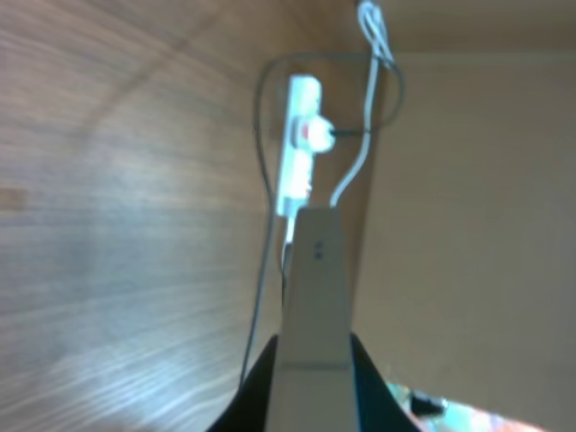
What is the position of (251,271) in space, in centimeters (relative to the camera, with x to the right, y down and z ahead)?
(-4.9, 7.7, 54.1)

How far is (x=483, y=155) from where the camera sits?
31.51 inches

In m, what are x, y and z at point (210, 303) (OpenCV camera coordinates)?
(-0.092, 0.105, 0.474)

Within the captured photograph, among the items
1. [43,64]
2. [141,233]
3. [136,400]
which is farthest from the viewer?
[136,400]

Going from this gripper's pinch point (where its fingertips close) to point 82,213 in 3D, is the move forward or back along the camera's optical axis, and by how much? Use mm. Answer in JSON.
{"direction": "forward", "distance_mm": 225}

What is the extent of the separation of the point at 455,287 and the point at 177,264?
0.643 meters

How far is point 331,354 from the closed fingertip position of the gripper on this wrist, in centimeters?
2.1

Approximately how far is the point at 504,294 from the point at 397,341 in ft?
0.849

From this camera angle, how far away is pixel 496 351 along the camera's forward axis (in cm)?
78.9

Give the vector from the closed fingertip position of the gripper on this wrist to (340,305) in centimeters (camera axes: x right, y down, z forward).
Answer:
(0.6, -1.3, -0.6)

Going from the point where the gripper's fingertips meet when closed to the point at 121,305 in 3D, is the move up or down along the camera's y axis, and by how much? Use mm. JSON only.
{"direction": "down", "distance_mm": 48}

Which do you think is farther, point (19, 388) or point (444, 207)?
point (444, 207)

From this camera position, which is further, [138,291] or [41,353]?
[138,291]

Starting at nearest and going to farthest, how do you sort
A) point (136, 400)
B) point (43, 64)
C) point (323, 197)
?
point (43, 64)
point (136, 400)
point (323, 197)

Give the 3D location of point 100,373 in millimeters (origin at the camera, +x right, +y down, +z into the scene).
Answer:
(-167, 141, 357)

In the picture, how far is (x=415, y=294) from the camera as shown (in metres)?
0.870

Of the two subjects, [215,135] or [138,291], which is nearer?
[138,291]

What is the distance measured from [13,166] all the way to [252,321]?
369 millimetres

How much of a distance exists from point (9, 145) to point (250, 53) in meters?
0.283

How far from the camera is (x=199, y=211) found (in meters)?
0.436

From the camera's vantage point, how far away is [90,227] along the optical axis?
32.8cm

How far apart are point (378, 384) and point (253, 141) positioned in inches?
17.92

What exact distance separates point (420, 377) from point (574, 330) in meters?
0.330

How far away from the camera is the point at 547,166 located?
0.744m

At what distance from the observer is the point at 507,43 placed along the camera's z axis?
2.453 ft

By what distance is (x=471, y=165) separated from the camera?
81.2 cm

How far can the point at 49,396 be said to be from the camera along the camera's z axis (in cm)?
32.0
